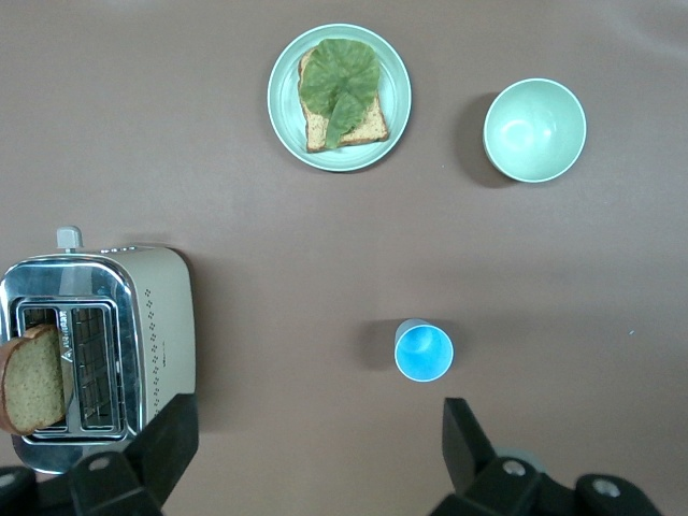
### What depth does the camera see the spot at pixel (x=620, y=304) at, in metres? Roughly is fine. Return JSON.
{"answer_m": 0.62}

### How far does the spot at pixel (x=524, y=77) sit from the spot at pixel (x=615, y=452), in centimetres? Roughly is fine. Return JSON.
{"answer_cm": 59}

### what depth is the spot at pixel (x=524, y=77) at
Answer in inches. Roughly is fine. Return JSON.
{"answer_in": 23}

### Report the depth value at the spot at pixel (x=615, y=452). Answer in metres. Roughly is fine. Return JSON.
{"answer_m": 0.65}

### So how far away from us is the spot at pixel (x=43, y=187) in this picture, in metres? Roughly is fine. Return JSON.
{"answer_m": 0.61}

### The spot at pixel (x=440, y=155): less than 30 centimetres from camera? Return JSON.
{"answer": false}

